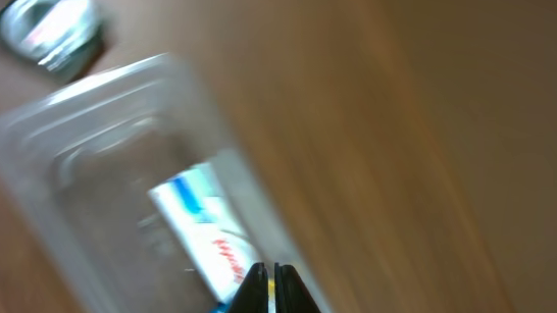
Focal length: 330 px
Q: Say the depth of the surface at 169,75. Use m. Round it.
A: 0.34 m
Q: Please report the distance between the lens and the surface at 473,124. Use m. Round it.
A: 0.42 m
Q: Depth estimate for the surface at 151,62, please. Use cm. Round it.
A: 33 cm
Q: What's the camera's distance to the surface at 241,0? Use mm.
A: 385 mm
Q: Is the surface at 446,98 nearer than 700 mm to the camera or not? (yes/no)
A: yes
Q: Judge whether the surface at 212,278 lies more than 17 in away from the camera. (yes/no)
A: no
